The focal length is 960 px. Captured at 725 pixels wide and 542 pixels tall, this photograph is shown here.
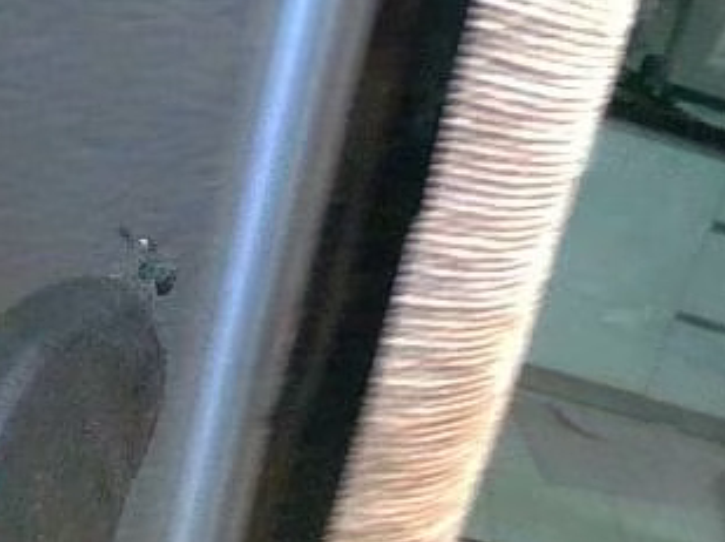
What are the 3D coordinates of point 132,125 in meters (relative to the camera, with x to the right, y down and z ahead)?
(-0.027, -0.017, 0.114)

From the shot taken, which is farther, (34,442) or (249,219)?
(249,219)

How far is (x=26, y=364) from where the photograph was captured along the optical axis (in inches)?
2.92

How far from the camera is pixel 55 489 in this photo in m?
0.074

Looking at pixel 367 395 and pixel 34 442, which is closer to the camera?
pixel 34 442

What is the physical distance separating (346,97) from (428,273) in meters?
0.025

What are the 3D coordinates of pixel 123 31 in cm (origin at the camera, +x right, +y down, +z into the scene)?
(-2.8, -2.8, 11.1)

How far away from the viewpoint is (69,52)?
11.2 cm

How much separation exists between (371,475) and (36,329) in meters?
0.062

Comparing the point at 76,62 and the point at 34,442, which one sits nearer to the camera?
the point at 34,442

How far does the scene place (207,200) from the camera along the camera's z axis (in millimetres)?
115

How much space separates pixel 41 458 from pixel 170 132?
0.170 ft

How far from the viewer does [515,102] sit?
11.1 centimetres

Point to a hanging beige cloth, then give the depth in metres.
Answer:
(522, 167), 0.115 metres

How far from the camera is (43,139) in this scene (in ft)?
0.378

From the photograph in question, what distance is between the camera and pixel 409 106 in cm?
10.9

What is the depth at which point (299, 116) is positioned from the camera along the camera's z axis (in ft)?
0.361

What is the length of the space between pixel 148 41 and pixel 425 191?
0.122 ft
